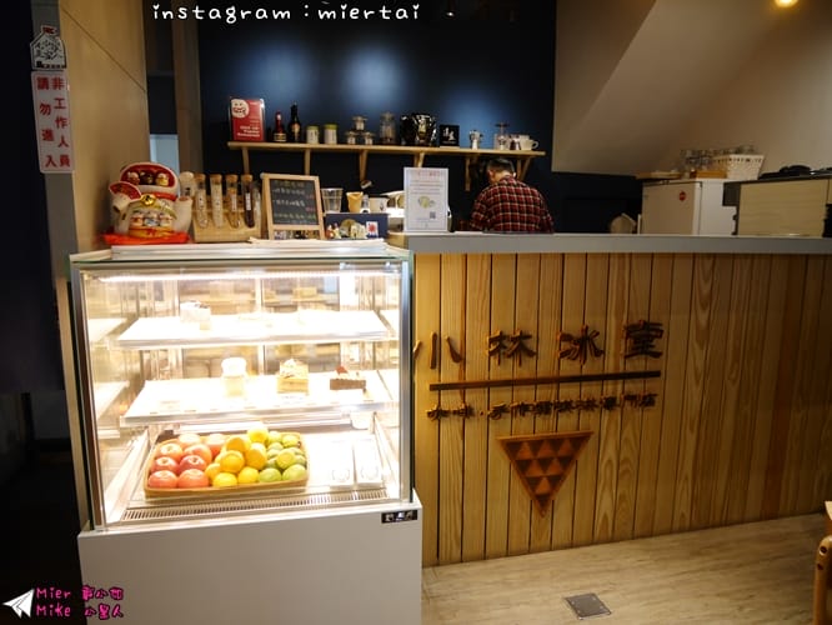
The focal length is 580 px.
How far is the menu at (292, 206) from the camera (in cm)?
195.0
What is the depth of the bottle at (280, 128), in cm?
371.8
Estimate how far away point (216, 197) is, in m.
1.87
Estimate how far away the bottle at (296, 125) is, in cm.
373.2
